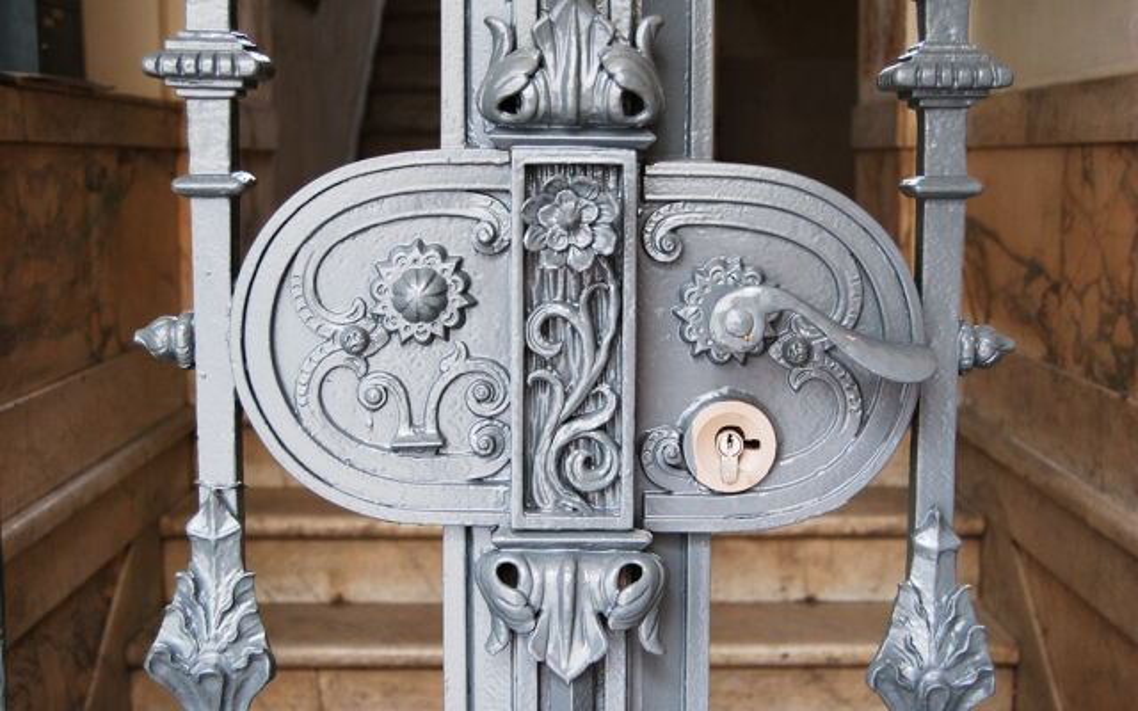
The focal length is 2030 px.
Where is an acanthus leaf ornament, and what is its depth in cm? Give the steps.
Position in the image: (571, 603)
Endpoints: (482, 598), (658, 603)
Span in the image = sqrt((658 - 482)**2 + (603 - 598)**2) = 176 px
Real span ~ 10.8 cm
Distance from the camera = focal length * real span / span in the image = 2030 * 10.8 / 176 = 124.6 cm
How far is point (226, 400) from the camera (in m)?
1.255
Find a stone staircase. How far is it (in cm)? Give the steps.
Position in the image: (399, 596)
Endpoints: (150, 631), (982, 610)
Span in the image = sqrt((982 - 150)**2 + (631 - 610)**2) = 832 px
Real span ~ 104.8 cm
Distance from the camera = focal length * real span / span in the image = 2030 * 104.8 / 832 = 255.7 cm
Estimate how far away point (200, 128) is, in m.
1.246
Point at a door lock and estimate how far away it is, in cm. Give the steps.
Position in the image: (729, 445)
Endpoints: (715, 399), (744, 489)
Span in the image = sqrt((744 - 715)**2 + (489 - 399)**2) = 95 px
Real span ~ 5.8 cm
Distance from the camera = focal length * real span / span in the image = 2030 * 5.8 / 95 = 123.9 cm
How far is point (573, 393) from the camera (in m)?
1.244
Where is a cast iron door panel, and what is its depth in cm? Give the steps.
Position in the image: (447, 336)
Endpoints: (233, 331), (916, 342)
Span in the image = sqrt((916 - 233)**2 + (342 - 331)**2) = 683 px
Real span ~ 42.0 cm
Distance from the camera = focal length * real span / span in the image = 2030 * 42.0 / 683 = 124.8 cm
